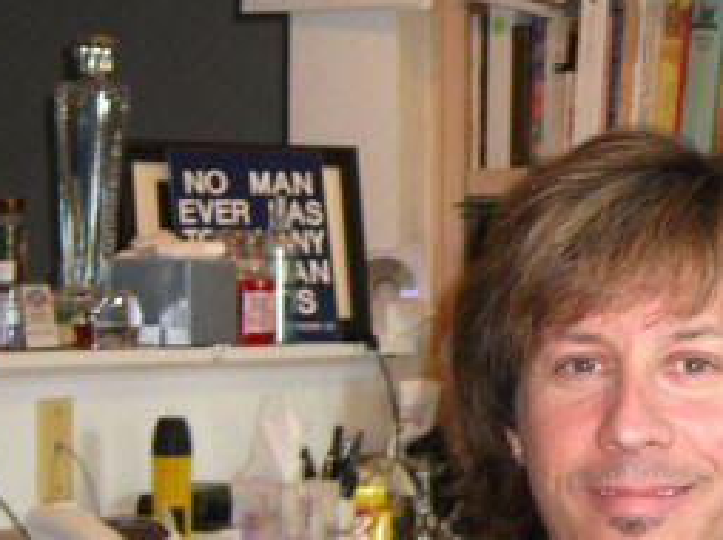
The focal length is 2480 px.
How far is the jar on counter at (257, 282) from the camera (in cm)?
352.5
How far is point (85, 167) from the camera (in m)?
3.309
